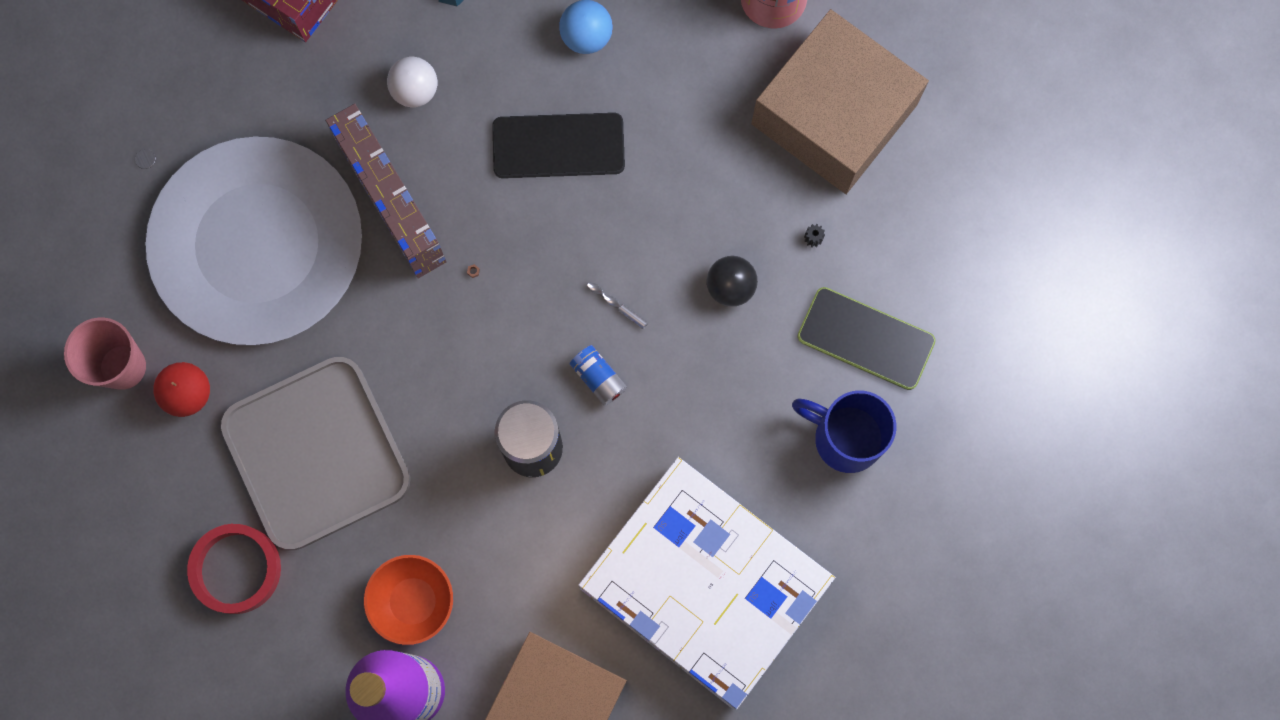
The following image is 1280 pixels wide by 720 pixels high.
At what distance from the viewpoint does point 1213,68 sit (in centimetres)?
195.7

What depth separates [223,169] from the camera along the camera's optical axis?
1.916 meters

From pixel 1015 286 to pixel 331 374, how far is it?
2.533 feet

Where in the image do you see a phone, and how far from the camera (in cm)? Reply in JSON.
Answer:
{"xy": [866, 338], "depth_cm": 188.4}

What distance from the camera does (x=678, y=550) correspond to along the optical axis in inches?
70.12

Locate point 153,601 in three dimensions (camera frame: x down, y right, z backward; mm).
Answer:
(261, -527, -1832)

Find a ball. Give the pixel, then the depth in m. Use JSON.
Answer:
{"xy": [412, 82], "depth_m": 1.892}

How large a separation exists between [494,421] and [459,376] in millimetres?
64

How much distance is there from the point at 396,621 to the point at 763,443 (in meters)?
0.444

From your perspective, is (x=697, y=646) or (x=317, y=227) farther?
(x=317, y=227)

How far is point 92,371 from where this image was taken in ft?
6.074

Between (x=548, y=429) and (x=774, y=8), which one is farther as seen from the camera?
(x=774, y=8)

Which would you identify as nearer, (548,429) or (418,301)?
(548,429)

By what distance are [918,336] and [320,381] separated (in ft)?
2.187

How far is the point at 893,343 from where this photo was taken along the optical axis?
1.883 meters

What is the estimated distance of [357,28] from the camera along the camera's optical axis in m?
1.962

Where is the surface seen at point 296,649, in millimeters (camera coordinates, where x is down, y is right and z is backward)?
(312, -370, -1822)

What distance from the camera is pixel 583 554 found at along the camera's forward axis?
184.4 cm

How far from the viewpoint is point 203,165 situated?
1912 mm
